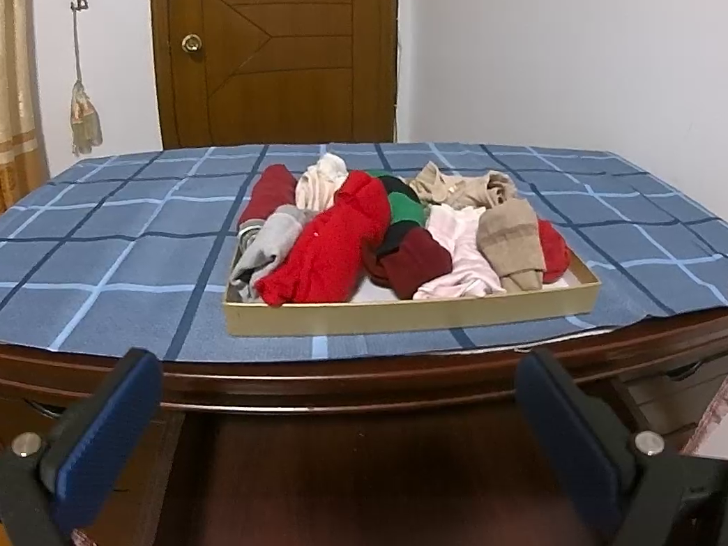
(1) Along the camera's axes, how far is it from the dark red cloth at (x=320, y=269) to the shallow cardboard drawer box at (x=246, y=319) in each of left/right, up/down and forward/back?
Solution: Left 53 millimeters / down 36 millimeters / back 18 millimeters.
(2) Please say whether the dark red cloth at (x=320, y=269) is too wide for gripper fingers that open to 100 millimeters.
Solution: No.
